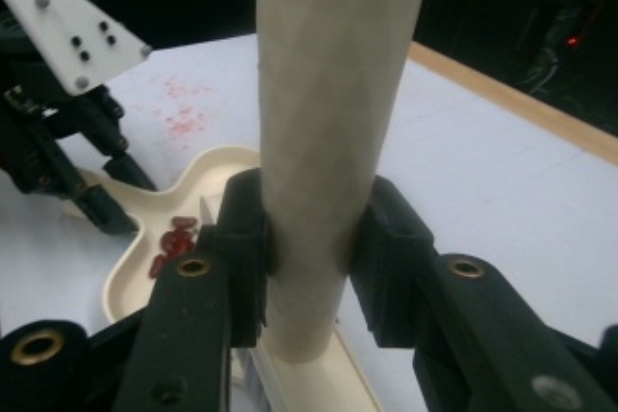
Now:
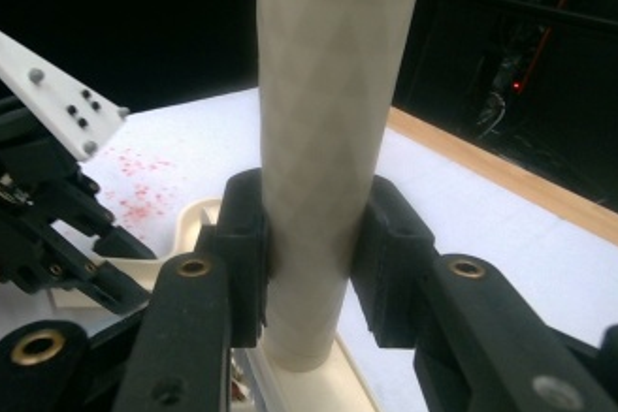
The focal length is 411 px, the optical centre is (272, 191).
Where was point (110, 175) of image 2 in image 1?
[157, 97]
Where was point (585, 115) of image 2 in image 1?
out of view
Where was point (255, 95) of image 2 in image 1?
hidden
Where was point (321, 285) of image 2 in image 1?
moved
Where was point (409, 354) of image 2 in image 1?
hidden
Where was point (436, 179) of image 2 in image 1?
[463, 112]
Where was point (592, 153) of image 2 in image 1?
out of view
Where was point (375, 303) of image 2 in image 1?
on the gripper
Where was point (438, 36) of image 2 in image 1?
out of view
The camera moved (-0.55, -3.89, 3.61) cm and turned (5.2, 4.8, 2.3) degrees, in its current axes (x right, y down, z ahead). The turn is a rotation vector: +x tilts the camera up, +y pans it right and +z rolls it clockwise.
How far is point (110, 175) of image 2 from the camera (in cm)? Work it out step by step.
Match in image 1: (157, 97)
Lens distortion: small
Corrected for the turn = (157, 97) rotated by (-5.2, -4.8, -2.3) degrees = (118, 139)
Disparity in y = 139 - 175 = -36 px
Pixels from centre = 139 - 191 = -52 px
Depth = (focal length × move down - pixels from centre × move ahead) / disparity = (411 × (-3.89) - (-52) × 3.61) / (-36) = (-1598.79 - (-187.72)) / (-36) = -1411.07 / (-36) = 39.2 cm
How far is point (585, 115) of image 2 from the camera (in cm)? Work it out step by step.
Match in image 1: out of view, so can't triangulate
Depth ≈ 153.2 cm
